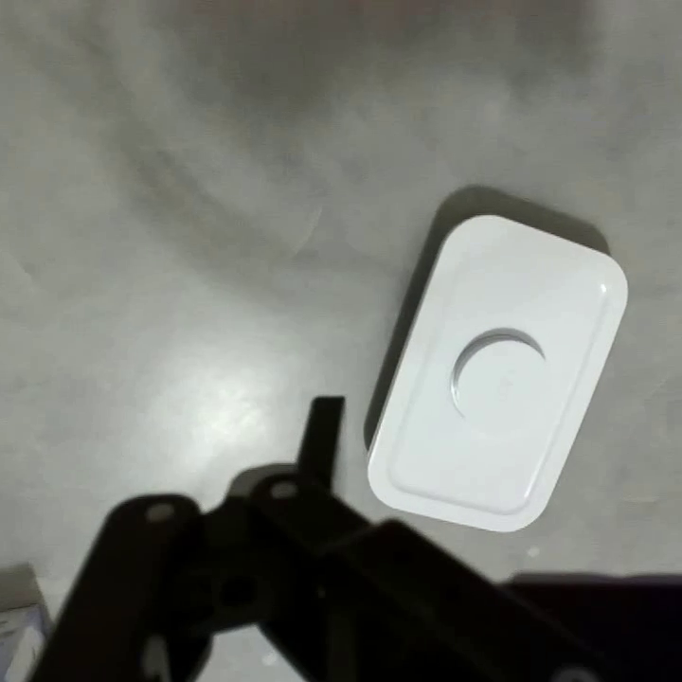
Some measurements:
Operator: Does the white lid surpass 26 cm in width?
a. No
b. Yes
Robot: a. No
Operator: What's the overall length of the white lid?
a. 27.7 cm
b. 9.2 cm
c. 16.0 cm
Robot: c. 16.0 cm
